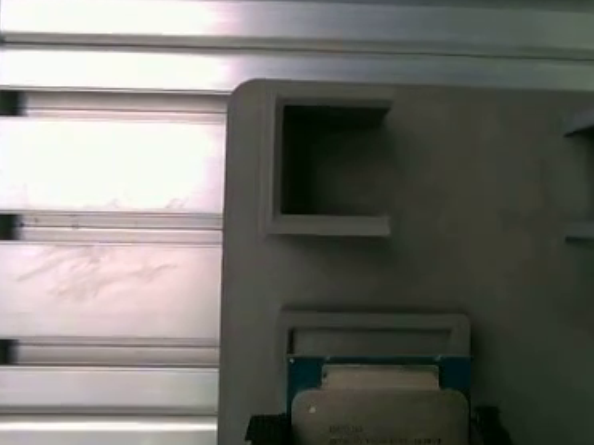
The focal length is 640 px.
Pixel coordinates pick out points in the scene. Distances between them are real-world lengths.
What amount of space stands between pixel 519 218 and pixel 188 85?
11.5 centimetres

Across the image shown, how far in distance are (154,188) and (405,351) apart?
0.094 meters

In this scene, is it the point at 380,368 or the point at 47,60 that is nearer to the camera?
the point at 380,368

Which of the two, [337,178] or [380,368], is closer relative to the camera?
[380,368]

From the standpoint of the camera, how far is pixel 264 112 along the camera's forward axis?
0.165 metres

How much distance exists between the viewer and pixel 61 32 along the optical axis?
8.18 inches

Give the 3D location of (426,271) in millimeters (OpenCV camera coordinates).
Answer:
(41, 15, 199)

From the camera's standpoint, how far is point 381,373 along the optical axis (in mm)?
160

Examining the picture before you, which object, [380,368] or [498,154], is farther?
[498,154]

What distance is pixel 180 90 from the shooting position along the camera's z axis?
207mm

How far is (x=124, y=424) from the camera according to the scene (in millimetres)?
210

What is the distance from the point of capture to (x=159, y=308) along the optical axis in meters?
0.208

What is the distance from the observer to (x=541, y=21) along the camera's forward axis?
20.5 centimetres

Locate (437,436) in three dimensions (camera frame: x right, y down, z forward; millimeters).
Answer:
(34, 51, 152)

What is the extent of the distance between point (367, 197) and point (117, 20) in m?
0.100

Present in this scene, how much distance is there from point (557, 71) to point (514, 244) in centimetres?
6.1

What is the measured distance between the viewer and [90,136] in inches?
8.18

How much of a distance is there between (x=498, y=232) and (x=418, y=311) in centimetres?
3.6

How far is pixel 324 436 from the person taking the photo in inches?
6.01

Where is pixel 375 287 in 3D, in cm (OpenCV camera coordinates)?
(2.5, 2.0, 19.9)
